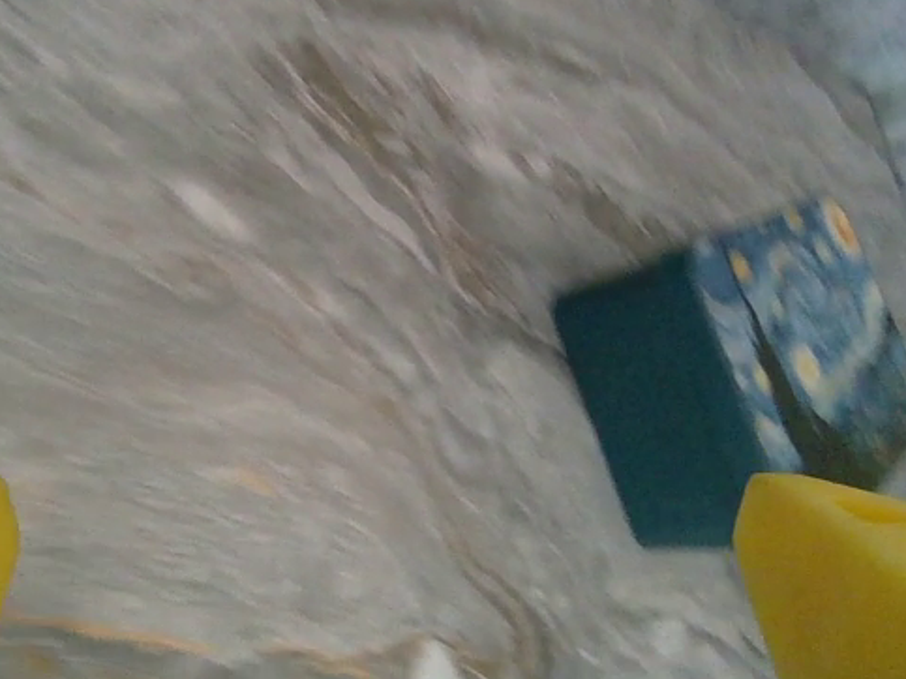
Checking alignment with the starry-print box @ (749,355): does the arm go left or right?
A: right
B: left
A: right
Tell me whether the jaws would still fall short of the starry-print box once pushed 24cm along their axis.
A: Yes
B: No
B: No
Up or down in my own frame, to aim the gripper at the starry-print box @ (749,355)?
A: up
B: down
B: down
